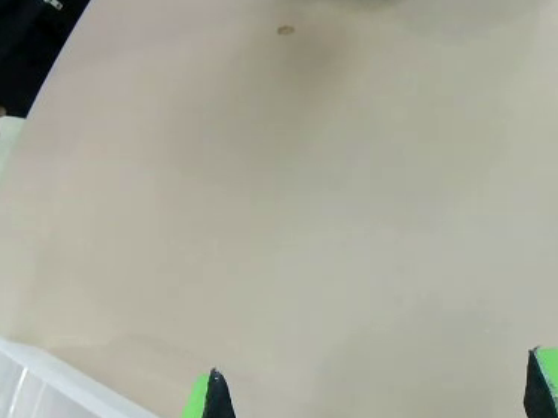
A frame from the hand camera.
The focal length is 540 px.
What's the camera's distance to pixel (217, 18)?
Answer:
~52.5 cm
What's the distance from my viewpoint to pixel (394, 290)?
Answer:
~43.7 cm
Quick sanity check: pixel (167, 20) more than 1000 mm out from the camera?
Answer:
No
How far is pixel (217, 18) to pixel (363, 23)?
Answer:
~14.8 cm
